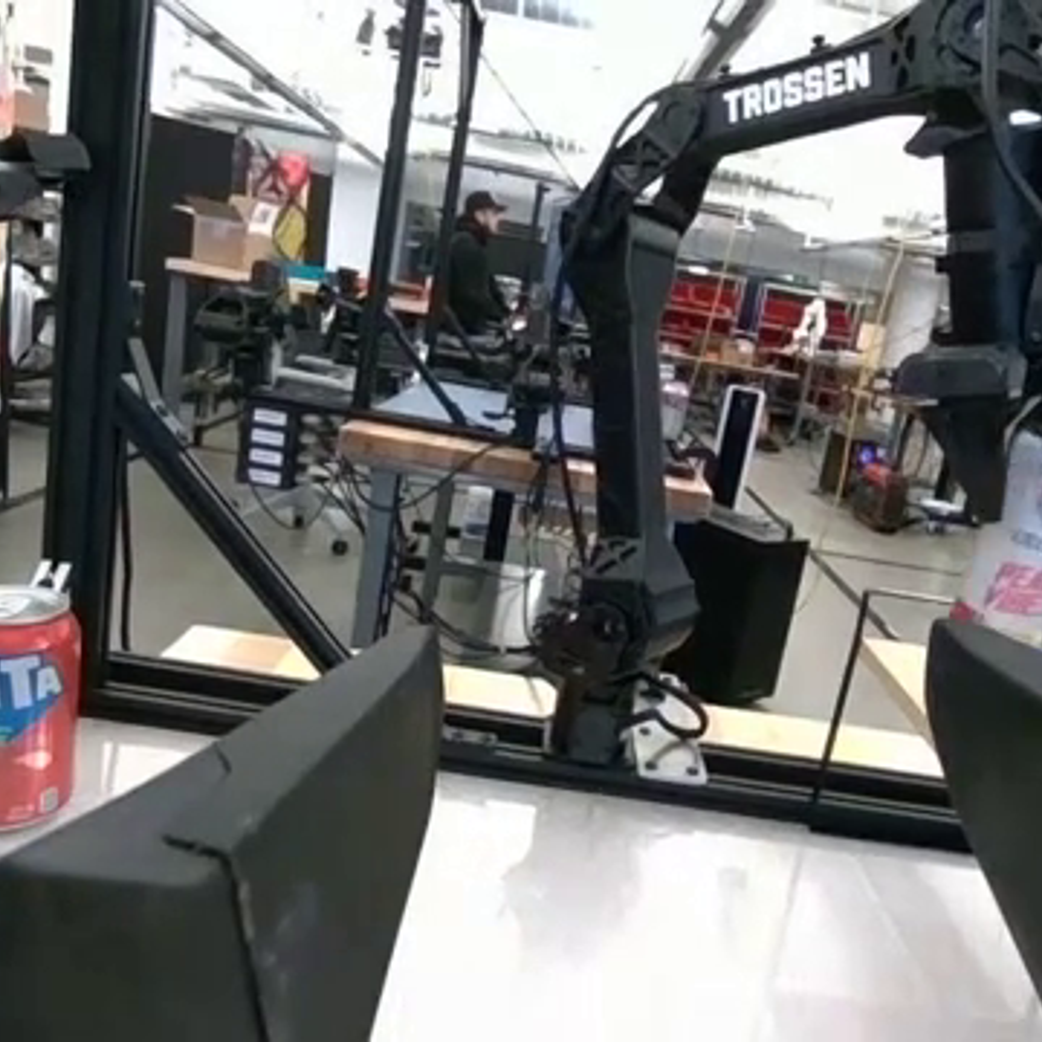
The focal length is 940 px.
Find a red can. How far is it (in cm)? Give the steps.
Pixel: (7, 713)
Opposite edges: (4, 829), (10, 586)
Apparent span = √((10 − 4)² + (829 − 586)²) = 243 px
Actual span ≈ 12.7 cm
Distance = focal length × actual span / apparent span = 940 × 12.7 / 243 = 49.1 cm
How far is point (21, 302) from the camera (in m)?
3.580
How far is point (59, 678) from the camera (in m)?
0.490
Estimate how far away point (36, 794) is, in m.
0.494
